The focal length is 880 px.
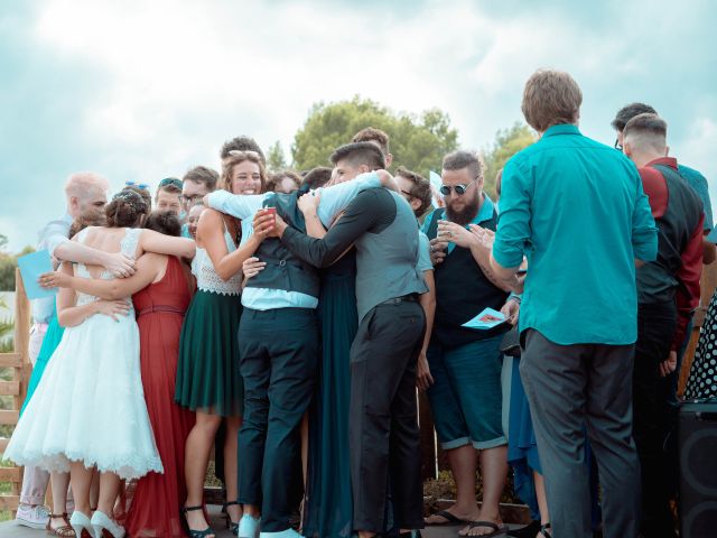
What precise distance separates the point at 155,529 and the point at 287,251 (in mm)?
1714

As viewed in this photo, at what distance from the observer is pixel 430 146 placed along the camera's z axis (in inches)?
1651

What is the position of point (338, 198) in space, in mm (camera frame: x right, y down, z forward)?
(-97, -347, 4355)

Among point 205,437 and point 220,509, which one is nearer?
point 205,437

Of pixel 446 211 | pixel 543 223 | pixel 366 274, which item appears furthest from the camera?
pixel 446 211

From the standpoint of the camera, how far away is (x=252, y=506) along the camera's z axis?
4465 mm

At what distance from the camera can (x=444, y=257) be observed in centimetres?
495

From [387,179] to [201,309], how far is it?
1359 millimetres

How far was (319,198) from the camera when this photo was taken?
4453 mm

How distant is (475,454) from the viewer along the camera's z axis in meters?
4.94

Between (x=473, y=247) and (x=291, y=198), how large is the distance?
3.30 ft

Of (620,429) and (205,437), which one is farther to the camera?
(205,437)

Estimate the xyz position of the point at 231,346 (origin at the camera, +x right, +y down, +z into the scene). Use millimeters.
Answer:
(-708, 433, 4891)

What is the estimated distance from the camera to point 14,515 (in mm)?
6770

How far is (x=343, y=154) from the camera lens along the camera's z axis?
14.8 feet

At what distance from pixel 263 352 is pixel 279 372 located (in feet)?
0.46

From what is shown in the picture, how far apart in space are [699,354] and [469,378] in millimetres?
1211

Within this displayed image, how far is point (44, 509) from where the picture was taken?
218 inches

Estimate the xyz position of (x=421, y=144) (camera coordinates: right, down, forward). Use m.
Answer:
(3.00, -5.91, 41.59)

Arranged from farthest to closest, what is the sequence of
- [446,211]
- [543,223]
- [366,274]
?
[446,211]
[366,274]
[543,223]

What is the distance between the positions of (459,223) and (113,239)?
197 centimetres

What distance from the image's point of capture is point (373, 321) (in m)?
4.14

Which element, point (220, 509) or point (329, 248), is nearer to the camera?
point (329, 248)
